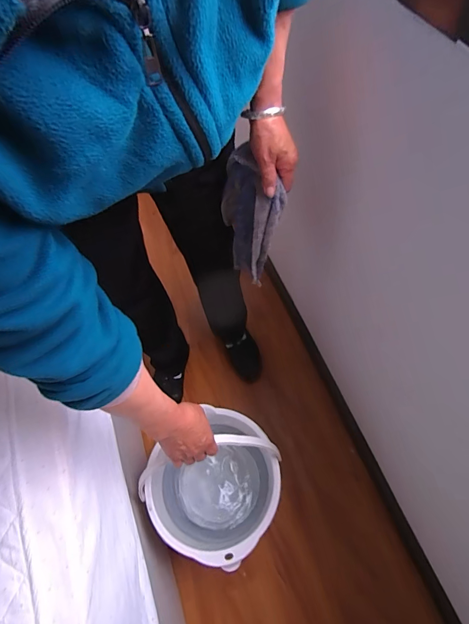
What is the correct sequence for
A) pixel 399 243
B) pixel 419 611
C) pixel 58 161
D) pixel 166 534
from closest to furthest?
pixel 58 161, pixel 399 243, pixel 166 534, pixel 419 611

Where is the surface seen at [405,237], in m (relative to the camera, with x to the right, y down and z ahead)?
(0.272, -0.119, 0.551)

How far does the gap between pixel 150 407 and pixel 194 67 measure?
35.5 centimetres

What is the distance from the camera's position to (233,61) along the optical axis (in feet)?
0.745

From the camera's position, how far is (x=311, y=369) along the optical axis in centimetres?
104.5

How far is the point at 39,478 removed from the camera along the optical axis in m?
0.493

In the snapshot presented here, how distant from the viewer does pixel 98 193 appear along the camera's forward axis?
23.5 cm

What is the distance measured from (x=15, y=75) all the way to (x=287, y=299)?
976 millimetres

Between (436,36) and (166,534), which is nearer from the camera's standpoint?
(436,36)

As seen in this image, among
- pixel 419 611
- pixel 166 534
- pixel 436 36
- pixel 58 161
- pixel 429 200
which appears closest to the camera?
pixel 58 161

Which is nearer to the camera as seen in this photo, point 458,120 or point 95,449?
point 458,120

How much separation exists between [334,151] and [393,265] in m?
0.224

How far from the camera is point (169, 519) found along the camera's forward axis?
0.692 metres

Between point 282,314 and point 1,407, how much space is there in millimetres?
784

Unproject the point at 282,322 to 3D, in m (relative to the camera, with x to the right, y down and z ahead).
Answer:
(0.151, 0.034, 1.106)

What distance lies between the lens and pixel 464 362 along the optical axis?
1.693ft

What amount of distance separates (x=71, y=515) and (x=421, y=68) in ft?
2.479

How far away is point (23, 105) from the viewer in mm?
155

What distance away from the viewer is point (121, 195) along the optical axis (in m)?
0.250

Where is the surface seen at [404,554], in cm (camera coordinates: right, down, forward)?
(38.3, 54.6, 78.1)

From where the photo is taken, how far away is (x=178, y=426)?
476 mm

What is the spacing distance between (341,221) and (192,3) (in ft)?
1.733

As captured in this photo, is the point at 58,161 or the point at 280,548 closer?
the point at 58,161
